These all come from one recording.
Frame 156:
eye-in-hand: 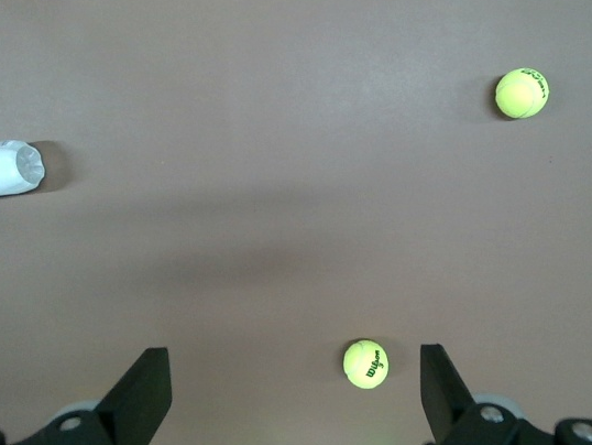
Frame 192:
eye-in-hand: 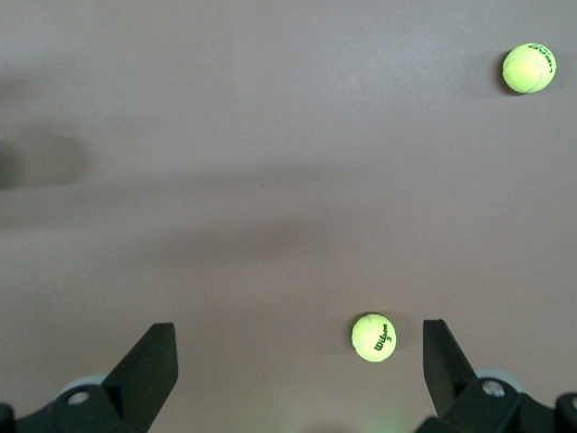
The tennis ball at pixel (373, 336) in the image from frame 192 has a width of 69 millimetres.
